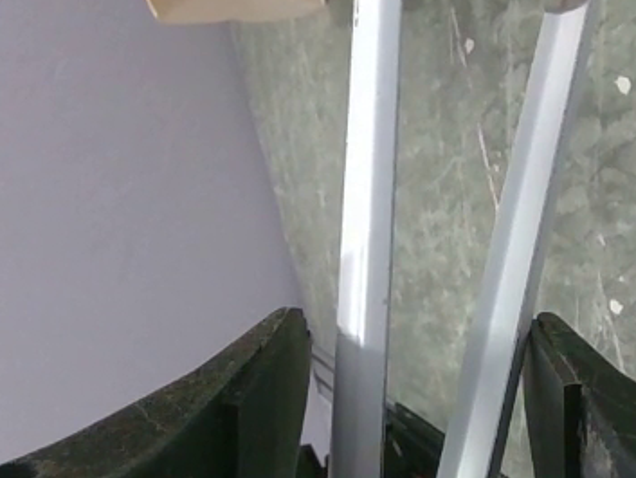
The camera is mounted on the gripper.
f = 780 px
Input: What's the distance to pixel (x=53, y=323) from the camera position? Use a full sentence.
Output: The camera is separated from pixel (x=53, y=323) by 84 centimeters.
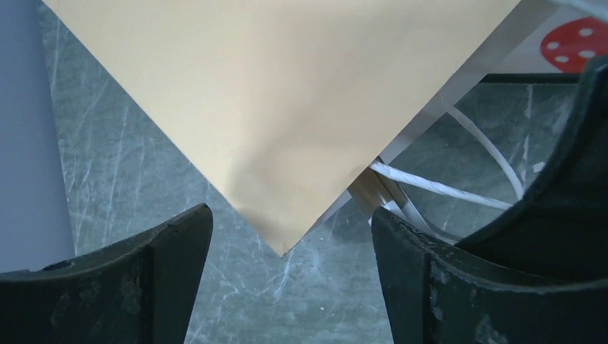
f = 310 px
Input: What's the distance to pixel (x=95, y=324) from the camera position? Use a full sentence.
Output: The camera is separated from pixel (x=95, y=324) by 7 centimeters.
